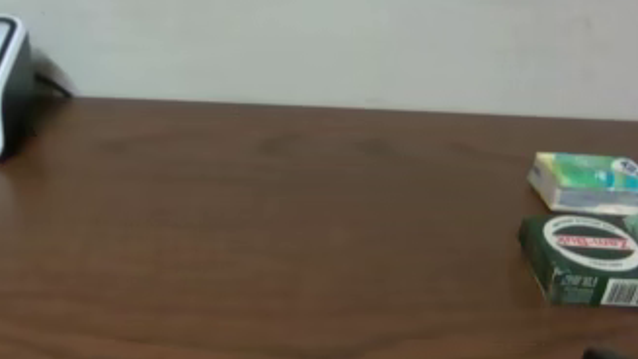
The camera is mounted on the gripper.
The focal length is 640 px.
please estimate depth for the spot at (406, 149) 565 mm
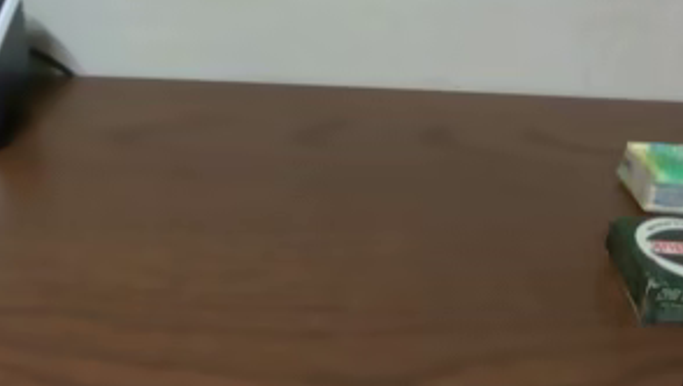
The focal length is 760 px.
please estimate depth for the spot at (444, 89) 632 mm
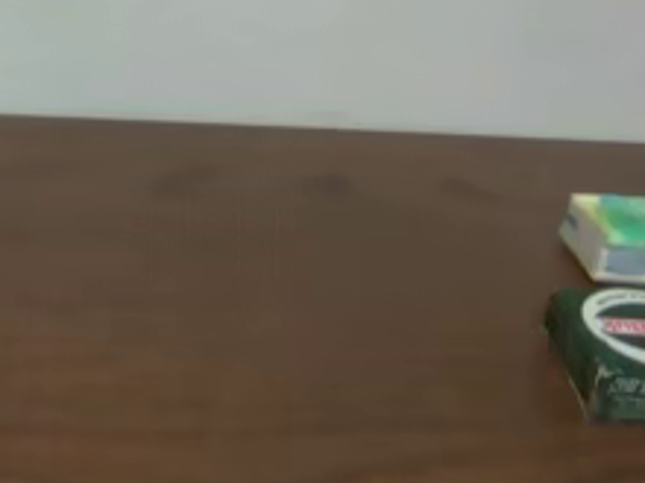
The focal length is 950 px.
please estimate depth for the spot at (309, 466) 358 mm
